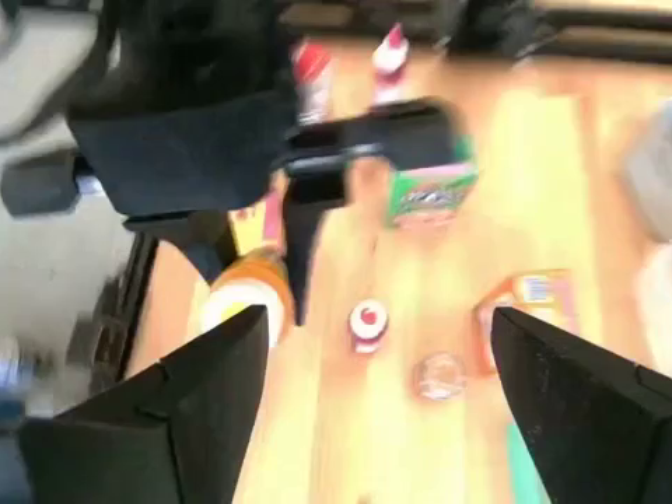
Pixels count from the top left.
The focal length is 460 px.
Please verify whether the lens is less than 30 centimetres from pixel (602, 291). No
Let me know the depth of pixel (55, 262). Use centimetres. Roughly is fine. Along the camera's viewing axis, pixel (55, 262) is 133 centimetres out.
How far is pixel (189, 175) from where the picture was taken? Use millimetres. Looking through the camera, pixel (189, 175) is about 126 millimetres away.
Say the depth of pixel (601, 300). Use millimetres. The camera is separated from pixel (601, 300) by 469 millimetres.
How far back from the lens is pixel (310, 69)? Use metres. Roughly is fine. Seen from the camera, pixel (310, 69) lies at a depth of 0.43 metres.
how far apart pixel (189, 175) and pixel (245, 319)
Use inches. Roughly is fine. The real-world distance between pixel (189, 175) and pixel (245, 319) is approximately 2 inches.
